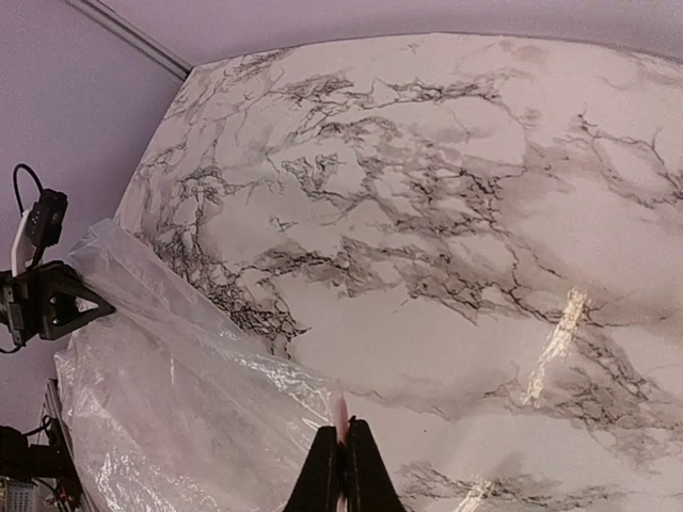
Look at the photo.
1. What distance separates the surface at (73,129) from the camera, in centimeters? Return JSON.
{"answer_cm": 54.7}
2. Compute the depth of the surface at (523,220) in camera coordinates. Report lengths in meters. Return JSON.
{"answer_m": 0.199}
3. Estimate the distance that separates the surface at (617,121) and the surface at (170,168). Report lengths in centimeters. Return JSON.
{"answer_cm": 53.0}
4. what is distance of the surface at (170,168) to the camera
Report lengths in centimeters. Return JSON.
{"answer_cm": 49.6}
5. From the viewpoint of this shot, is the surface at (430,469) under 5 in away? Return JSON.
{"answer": false}
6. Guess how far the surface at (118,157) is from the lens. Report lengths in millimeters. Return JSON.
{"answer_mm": 628}
